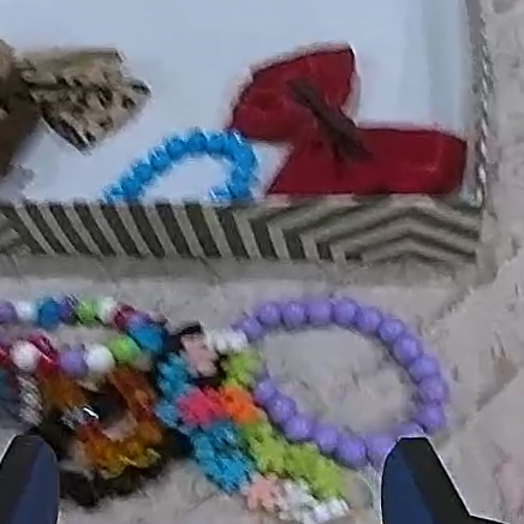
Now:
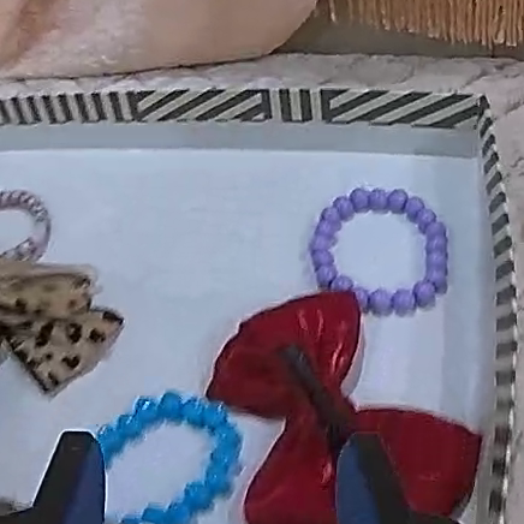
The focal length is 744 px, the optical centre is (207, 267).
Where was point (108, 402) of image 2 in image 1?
[140, 144]
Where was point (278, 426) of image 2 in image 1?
[287, 146]
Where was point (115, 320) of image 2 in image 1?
[142, 89]
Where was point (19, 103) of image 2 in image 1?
out of view
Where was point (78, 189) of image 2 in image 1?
[104, 7]
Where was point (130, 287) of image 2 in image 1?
[152, 64]
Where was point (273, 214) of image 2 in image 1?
[276, 6]
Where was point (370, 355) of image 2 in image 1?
[365, 88]
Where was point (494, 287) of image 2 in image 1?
[471, 37]
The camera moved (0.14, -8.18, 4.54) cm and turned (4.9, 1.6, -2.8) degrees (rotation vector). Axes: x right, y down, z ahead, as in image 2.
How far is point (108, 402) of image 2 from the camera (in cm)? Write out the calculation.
In image 1: (140, 144)
Lens distortion: small
Without the rotation = (140, 144) rotated by (-4.9, -1.6, 2.8) degrees = (124, 205)
Disparity in y = 205 - 402 = -197 px
Pixels from centre = 205 - 267 = -62 px
Depth = (focal length * move down - pixels from centre * move ahead) / disparity = (744 * (-8.18) - (-62) * 4.54) / (-197) = (-6085.92 - (-281.48)) / (-197) = -5804.44 / (-197) = 29.5 cm
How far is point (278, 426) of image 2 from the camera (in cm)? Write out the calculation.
In image 1: (287, 146)
Lens distortion: small
Without the rotation = (287, 146) rotated by (-4.9, -1.6, 2.8) degrees = (270, 214)
Disparity in y = 214 - 426 = -212 px
Pixels from centre = 214 - 267 = -53 px
Depth = (focal length * move down - pixels from centre * move ahead) / disparity = (744 * (-8.18) - (-53) * 4.54) / (-212) = (-6085.92 - (-240.62)) / (-212) = -5845.3 / (-212) = 27.6 cm
